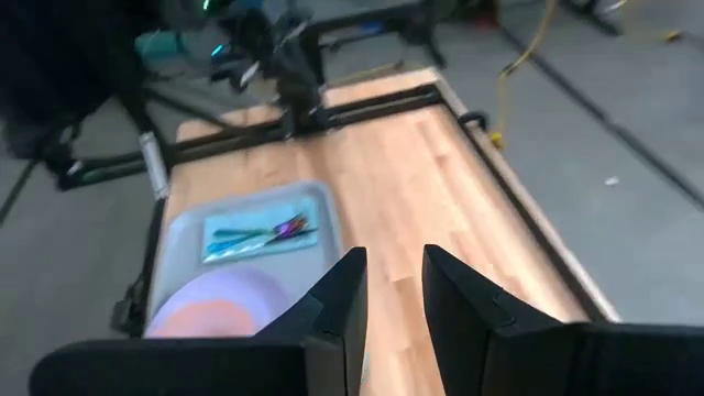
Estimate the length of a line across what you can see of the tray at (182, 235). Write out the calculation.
Actual span ≈ 36.3 cm
Edges: (156, 263), (340, 237)
Span in the image = √((340 − 156)² + (263 − 237)²) = 186 px
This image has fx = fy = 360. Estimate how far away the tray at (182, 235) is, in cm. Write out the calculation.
Distance = focal length × actual span / span in the image = 360 × 36.3 / 186 = 70.3 cm
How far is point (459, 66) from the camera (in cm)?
265.1
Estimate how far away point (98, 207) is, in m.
2.08
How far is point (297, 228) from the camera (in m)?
0.72
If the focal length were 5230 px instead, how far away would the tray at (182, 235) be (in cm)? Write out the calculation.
Distance = focal length × actual span / span in the image = 5230 × 36.3 / 186 = 1020.7 cm
